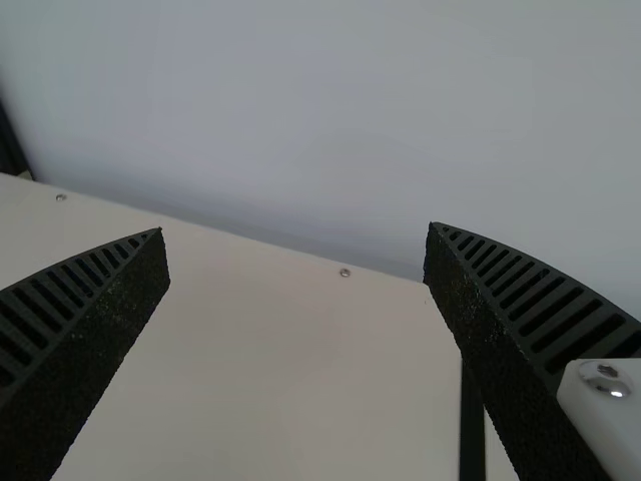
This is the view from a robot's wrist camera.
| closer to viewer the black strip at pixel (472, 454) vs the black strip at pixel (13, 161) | the black strip at pixel (472, 454) |
